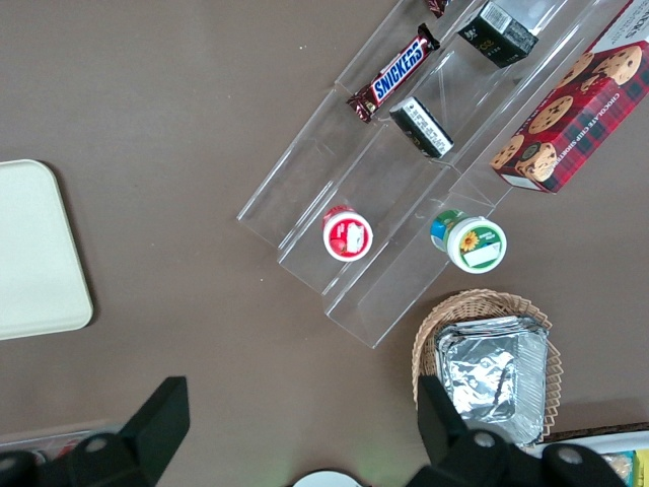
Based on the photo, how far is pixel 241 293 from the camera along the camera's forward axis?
60.8 centimetres

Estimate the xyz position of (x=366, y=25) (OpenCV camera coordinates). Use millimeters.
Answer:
(47, -284, 535)

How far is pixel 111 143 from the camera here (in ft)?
1.796

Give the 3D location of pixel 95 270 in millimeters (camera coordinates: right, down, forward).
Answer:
(-341, 43, 588)

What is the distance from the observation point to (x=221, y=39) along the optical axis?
527mm

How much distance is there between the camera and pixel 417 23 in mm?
530

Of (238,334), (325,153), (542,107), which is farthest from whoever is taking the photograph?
(238,334)

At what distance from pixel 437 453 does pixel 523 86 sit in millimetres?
455

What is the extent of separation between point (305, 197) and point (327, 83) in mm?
158

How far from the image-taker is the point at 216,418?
65.1cm

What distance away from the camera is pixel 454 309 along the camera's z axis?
1.993 ft

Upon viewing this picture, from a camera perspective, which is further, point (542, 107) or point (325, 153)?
point (325, 153)

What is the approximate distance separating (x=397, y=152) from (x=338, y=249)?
232 millimetres

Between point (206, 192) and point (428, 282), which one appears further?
point (206, 192)

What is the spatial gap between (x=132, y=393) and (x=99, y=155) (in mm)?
370

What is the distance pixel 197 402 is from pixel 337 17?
61.6cm

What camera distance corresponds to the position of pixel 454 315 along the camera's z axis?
616mm

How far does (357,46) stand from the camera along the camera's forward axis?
0.539m

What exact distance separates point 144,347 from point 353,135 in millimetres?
449

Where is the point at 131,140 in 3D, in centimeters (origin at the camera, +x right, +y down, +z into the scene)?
(-27.0, -13.5, 54.8)

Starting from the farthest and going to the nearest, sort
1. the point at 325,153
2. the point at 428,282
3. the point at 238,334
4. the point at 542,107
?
1. the point at 238,334
2. the point at 325,153
3. the point at 428,282
4. the point at 542,107

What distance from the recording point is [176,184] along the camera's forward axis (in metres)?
0.565

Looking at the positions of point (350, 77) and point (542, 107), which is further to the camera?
point (350, 77)
